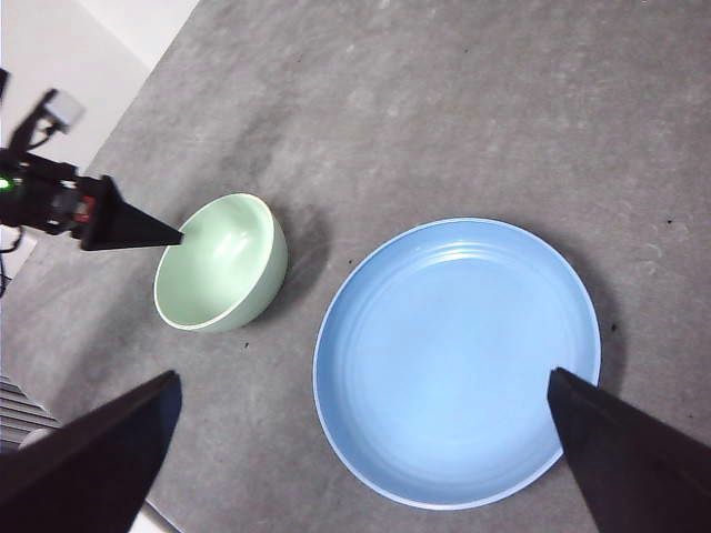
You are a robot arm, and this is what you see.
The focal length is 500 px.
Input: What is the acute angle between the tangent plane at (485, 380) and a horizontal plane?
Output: 8 degrees
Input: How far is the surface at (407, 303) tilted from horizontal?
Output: 27 degrees
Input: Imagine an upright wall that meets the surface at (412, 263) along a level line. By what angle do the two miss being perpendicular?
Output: 41 degrees
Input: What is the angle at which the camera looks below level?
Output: 49 degrees
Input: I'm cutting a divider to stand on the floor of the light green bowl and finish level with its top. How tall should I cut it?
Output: 5.3 cm
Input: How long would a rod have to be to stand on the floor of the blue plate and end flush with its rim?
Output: 2.5 cm
